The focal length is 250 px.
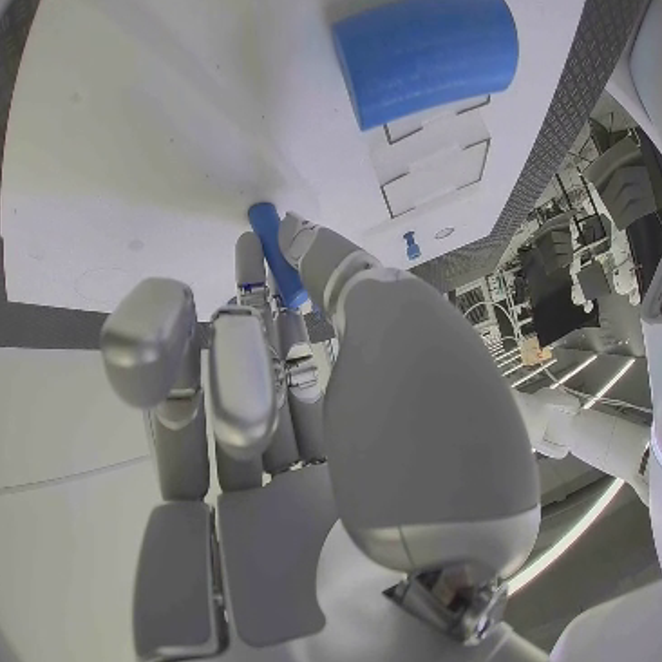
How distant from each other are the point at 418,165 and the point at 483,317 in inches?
100.14

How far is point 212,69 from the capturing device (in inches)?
2.43

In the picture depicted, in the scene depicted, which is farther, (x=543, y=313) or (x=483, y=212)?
(x=543, y=313)

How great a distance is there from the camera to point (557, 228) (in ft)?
3.81

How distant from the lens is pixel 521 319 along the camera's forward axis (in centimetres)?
250.4

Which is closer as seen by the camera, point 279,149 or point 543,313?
point 279,149

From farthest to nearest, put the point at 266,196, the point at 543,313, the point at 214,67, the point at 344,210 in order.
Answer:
the point at 543,313
the point at 344,210
the point at 266,196
the point at 214,67

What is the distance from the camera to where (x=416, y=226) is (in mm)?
215

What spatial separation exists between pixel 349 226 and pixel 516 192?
0.657ft

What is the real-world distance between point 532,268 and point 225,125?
111.01 inches

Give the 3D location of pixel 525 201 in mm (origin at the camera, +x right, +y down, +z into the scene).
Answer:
(251, -132, 235)

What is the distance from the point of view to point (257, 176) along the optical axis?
0.12 metres

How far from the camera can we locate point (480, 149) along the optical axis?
107mm

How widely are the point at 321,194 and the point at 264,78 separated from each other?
76mm

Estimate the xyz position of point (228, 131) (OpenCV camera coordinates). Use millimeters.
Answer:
(-46, -69, 87)

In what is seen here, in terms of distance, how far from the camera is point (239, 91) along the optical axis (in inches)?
2.89

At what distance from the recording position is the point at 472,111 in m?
0.09
